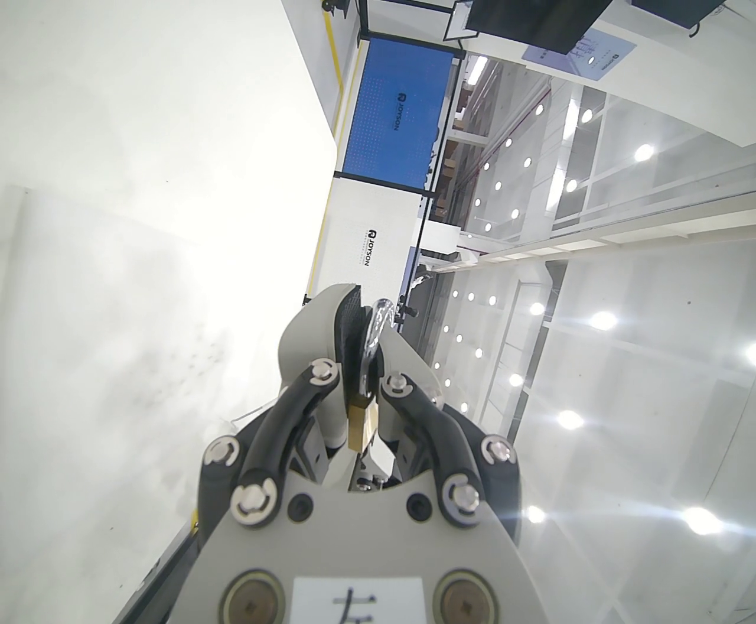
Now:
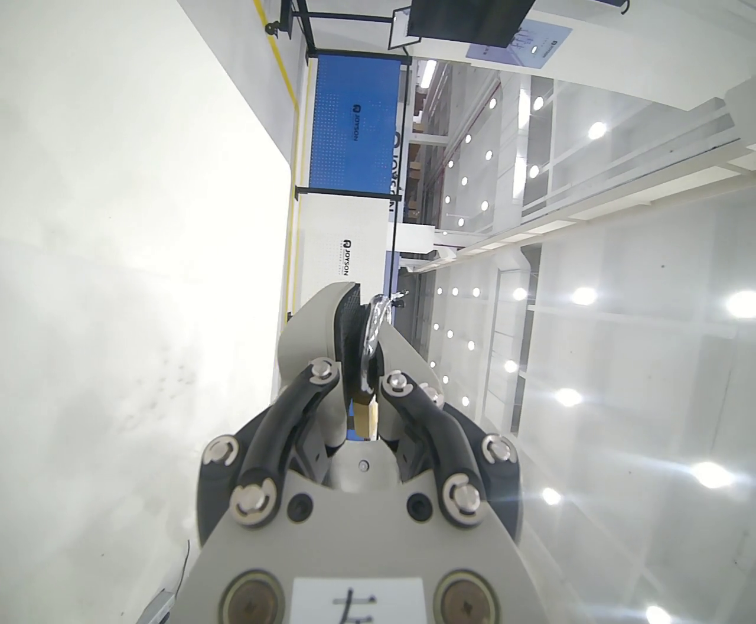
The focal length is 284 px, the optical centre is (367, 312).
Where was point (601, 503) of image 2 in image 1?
[585, 529]
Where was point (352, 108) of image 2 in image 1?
[397, 96]
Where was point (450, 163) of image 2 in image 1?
[486, 165]
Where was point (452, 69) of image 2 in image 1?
[503, 69]
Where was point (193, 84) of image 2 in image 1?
[266, 49]
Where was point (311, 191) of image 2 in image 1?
[344, 176]
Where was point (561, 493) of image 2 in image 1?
[546, 513]
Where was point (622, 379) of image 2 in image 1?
[628, 410]
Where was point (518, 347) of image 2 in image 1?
[526, 362]
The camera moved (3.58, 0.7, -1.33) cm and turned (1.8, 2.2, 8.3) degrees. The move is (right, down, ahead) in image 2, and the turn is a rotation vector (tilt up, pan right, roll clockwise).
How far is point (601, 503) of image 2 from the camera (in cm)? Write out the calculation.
In image 1: (585, 529)
Lens distortion: too large to triangulate
Depth by eye ≈ 473.1 cm
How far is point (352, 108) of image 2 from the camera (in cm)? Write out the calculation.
In image 1: (397, 96)
Lens distortion: small
With the camera's turn undone = (397, 96) rotated by (-1.8, -2.2, -8.3) degrees = (355, 109)
Disparity in x = 355 − 352 = 3 px, too small to triangulate
Depth by eye ≈ 314.4 cm
